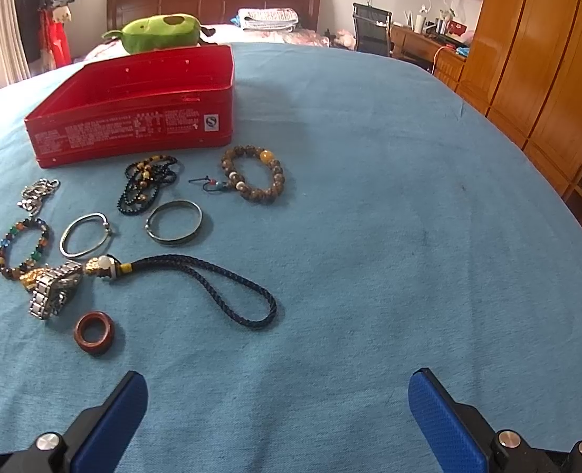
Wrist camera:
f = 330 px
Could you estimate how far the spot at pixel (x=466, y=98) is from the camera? about 181 cm
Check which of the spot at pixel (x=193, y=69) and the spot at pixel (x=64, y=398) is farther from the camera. the spot at pixel (x=193, y=69)
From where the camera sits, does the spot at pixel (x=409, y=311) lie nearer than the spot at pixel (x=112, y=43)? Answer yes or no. yes
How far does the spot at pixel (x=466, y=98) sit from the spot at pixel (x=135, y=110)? about 218 cm
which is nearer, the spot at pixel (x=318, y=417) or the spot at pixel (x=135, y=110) the spot at pixel (x=318, y=417)
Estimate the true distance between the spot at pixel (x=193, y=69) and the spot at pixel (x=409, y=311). about 48 cm
